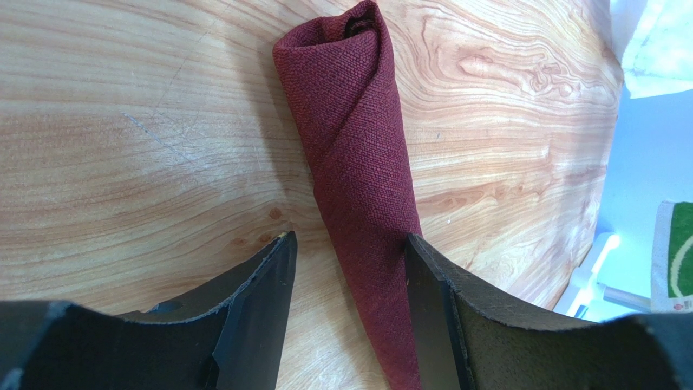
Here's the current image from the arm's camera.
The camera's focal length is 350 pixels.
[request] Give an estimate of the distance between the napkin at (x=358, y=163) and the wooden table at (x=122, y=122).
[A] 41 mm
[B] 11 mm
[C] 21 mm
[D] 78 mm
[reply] D
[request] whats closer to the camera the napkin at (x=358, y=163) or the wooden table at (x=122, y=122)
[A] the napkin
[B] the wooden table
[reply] B
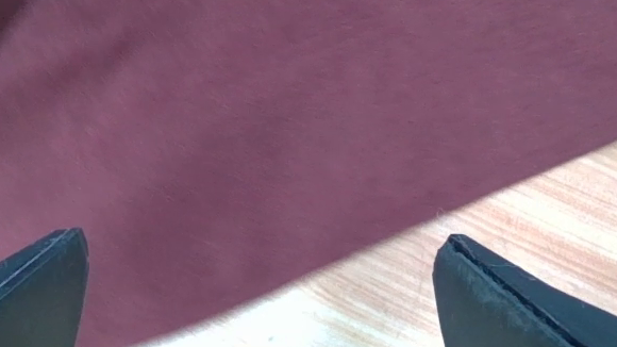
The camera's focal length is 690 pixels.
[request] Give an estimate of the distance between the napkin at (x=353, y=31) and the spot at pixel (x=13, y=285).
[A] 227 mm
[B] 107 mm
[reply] A
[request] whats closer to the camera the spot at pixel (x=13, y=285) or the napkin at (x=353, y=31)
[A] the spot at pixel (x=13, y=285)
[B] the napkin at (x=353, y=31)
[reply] A
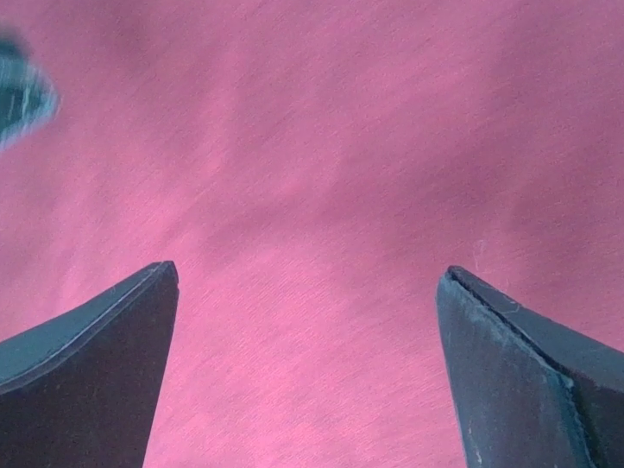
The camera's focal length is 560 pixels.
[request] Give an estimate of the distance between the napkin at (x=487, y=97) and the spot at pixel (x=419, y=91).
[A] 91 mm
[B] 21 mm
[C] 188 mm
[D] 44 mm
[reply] B
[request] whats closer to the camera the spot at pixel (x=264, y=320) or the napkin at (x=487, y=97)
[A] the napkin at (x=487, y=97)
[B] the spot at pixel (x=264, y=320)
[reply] A
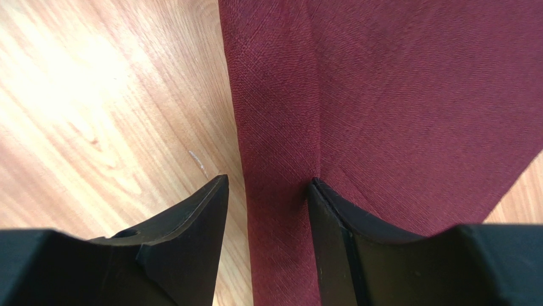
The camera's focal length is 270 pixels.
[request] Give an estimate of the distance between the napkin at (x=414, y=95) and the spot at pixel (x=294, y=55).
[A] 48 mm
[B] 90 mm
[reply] B
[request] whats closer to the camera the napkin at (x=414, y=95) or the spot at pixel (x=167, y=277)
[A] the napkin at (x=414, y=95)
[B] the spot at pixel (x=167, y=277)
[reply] B
